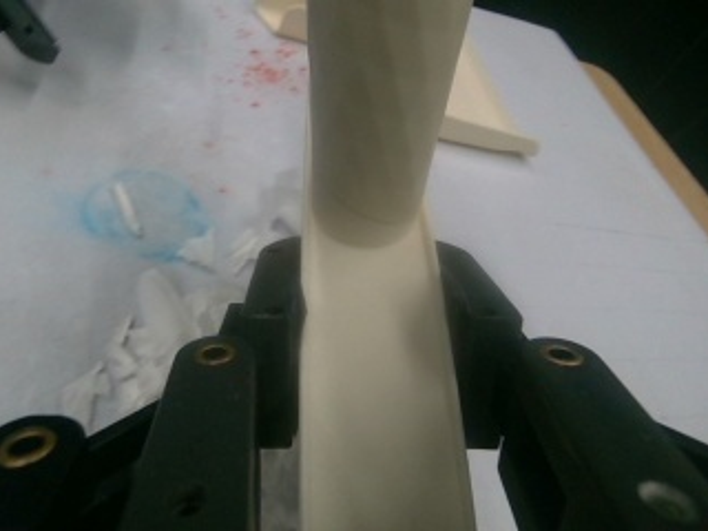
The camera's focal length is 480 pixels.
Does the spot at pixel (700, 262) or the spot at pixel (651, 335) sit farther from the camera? the spot at pixel (700, 262)
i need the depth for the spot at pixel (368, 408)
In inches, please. approximately 3 inches
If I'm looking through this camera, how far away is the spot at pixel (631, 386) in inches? approximately 10 inches
